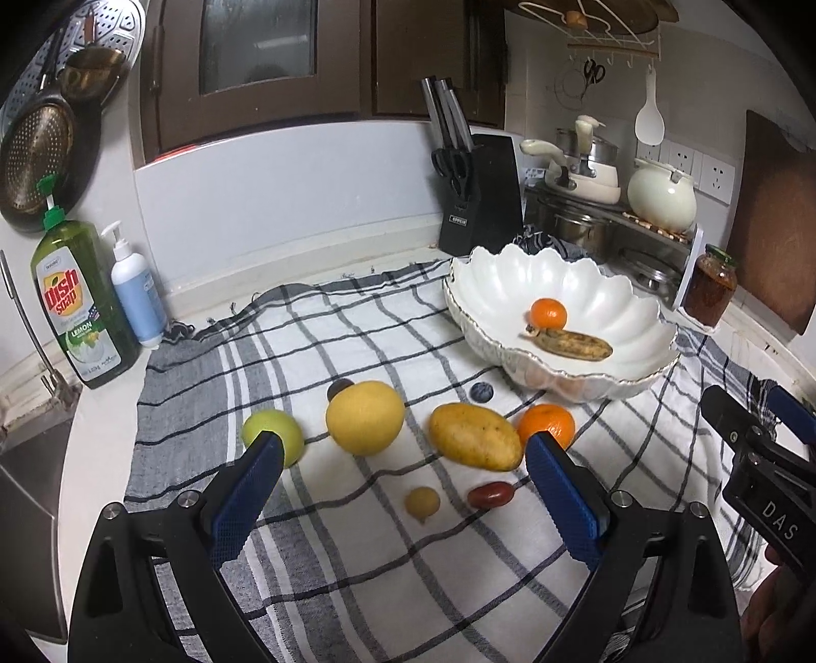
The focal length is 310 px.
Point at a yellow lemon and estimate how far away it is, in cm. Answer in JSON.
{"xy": [364, 416], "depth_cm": 21.6}
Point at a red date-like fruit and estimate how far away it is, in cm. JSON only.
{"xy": [490, 494], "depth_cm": 19.4}
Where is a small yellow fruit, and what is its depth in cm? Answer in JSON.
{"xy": [421, 502], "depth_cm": 19.1}
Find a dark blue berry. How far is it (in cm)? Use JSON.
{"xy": [481, 391], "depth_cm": 27.7}
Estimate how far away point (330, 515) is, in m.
0.196
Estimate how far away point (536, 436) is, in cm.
10.4
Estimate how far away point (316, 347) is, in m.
0.348
